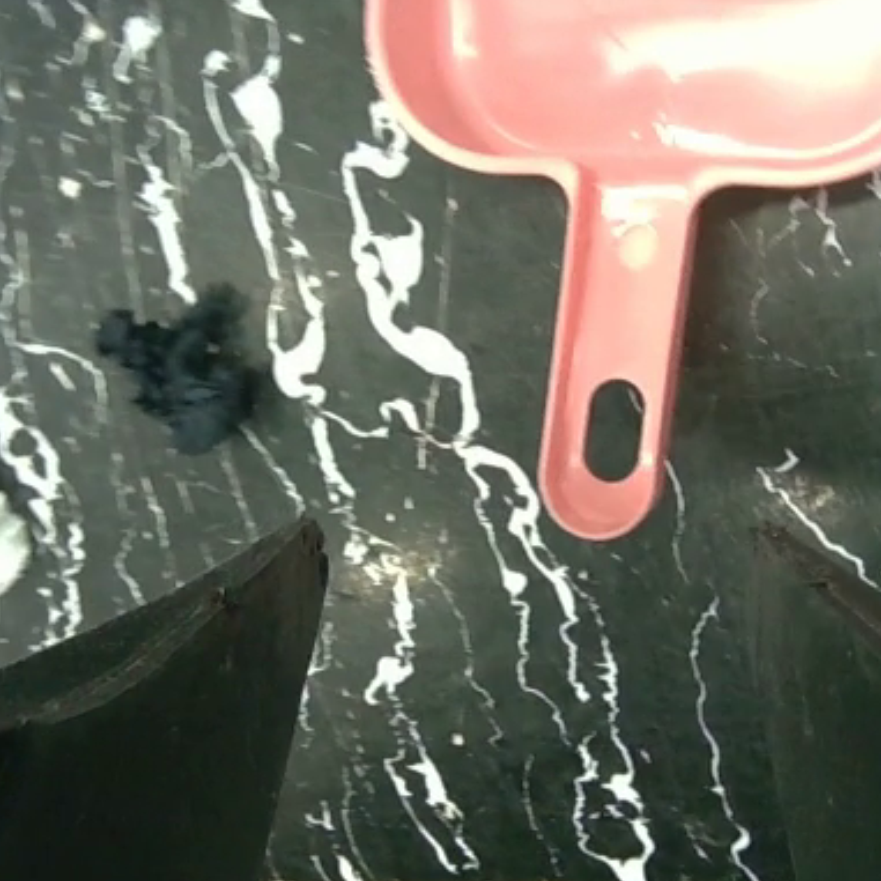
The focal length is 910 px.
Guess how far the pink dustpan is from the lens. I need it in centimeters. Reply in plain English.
Roughly 22 cm.
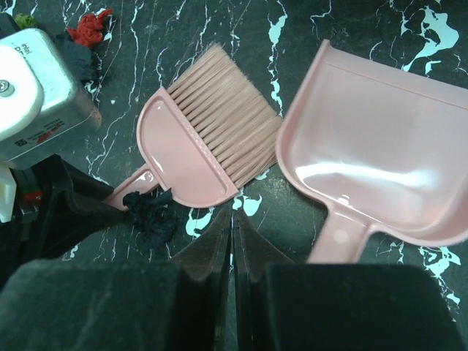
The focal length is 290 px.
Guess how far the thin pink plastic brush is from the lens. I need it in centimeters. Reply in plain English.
Roughly 25 cm.
